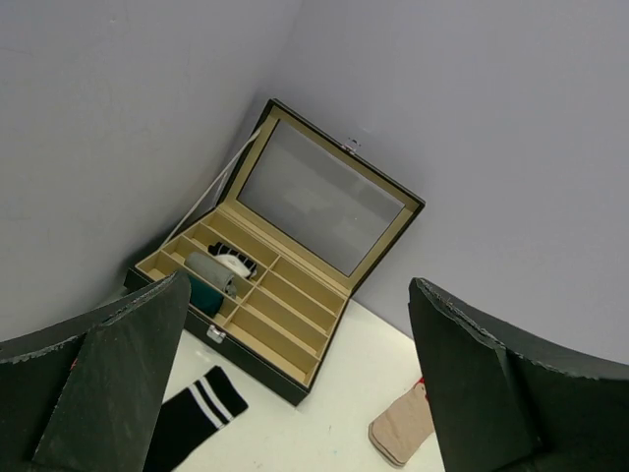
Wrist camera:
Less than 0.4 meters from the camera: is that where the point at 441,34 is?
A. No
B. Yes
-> A
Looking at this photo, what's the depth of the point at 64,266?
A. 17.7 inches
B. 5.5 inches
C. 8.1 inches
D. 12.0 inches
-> A
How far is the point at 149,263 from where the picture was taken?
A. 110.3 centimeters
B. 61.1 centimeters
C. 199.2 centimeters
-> B
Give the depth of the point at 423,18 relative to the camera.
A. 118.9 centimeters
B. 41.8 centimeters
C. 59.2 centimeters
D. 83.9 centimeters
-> C
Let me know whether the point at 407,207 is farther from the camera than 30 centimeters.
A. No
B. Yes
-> B
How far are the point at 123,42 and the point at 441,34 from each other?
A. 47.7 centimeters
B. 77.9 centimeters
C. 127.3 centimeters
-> A
